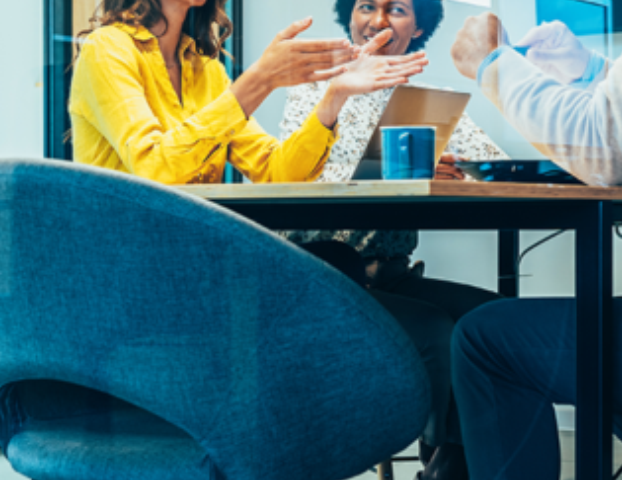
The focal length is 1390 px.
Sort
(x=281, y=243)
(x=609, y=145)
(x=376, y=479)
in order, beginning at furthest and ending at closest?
1. (x=376, y=479)
2. (x=609, y=145)
3. (x=281, y=243)

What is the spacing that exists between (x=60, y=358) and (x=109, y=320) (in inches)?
3.3

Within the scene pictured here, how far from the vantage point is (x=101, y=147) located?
1.94m

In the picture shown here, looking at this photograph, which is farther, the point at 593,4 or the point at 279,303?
the point at 593,4

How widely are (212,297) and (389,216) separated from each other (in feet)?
1.63

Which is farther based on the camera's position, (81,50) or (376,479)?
(376,479)

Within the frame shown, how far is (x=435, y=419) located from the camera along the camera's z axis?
78.3 inches

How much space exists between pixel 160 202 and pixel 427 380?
0.41 metres

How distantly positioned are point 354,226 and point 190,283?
485 mm

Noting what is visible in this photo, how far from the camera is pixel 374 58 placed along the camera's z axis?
212 centimetres

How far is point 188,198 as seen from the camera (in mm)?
1390

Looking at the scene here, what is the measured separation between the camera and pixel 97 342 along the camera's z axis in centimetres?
146

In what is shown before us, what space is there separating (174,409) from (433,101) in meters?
0.69

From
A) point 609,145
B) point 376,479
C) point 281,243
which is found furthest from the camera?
point 376,479

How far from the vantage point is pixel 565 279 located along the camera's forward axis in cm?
186

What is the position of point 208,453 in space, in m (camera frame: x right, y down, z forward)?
(-0.11, 0.23, 1.50)

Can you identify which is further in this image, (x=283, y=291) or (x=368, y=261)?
(x=368, y=261)

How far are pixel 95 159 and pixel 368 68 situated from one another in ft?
1.50

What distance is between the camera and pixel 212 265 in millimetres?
1407

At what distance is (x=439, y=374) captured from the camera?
76.2 inches

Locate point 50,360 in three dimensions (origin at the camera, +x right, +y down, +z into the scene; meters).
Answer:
(-0.28, 0.13, 1.49)

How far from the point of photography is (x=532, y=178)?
1.84 meters

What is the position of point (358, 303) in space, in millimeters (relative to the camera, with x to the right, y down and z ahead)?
(50, 67, 1495)
